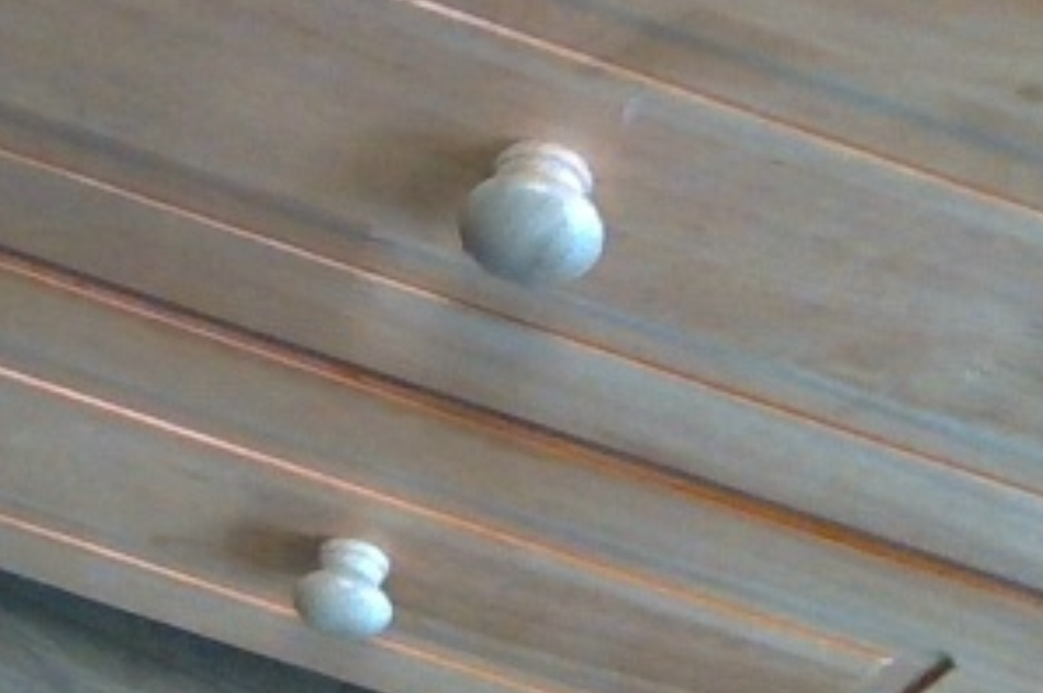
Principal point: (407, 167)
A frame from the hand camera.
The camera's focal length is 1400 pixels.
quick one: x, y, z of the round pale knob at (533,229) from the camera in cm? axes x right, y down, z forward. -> (2.1, 1.1, 23.8)
